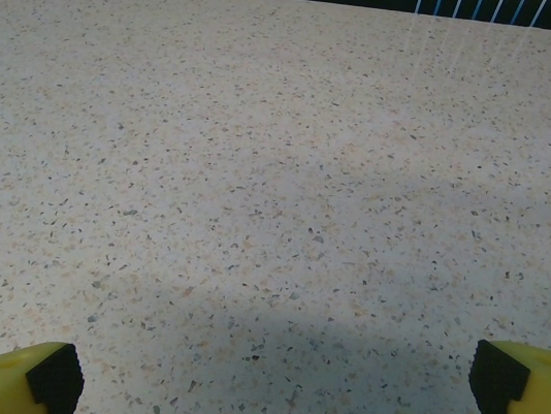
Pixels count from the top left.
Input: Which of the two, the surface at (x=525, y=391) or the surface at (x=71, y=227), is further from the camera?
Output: The surface at (x=71, y=227).
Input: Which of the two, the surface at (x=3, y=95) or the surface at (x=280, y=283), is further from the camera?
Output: The surface at (x=3, y=95).
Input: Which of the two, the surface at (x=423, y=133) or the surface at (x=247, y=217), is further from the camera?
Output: The surface at (x=423, y=133).
